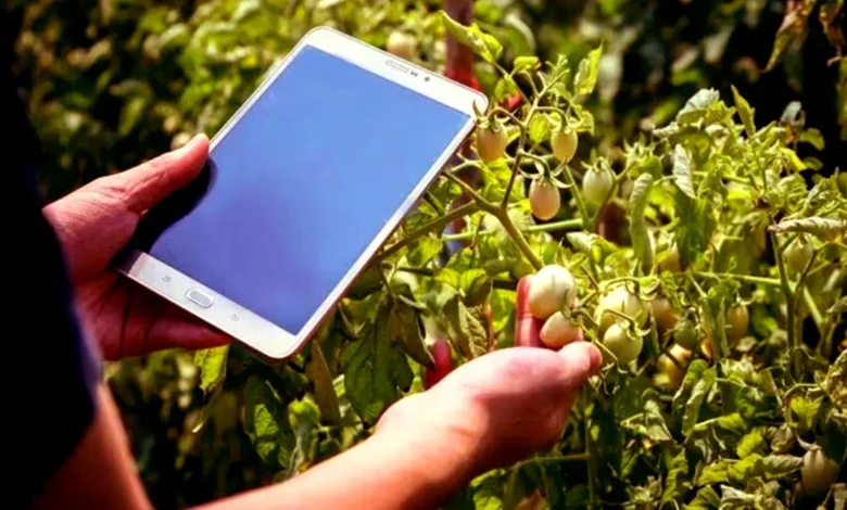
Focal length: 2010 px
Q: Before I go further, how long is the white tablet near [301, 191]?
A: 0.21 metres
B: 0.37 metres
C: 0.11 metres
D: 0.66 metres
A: A
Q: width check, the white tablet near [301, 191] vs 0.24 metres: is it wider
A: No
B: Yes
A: A
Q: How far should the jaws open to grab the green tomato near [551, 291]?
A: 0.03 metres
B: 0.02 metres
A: A
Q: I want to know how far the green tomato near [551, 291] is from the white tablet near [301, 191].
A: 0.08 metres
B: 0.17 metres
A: B
